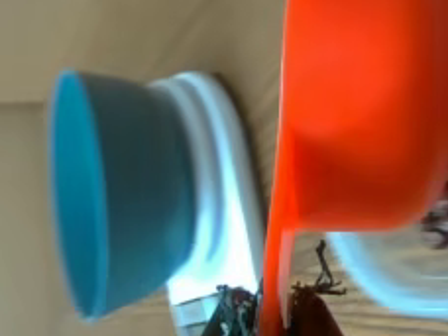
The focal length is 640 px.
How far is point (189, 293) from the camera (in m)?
0.470
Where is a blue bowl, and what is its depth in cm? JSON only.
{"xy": [122, 179], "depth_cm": 36.4}
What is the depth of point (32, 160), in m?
1.169
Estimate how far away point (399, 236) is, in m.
0.206
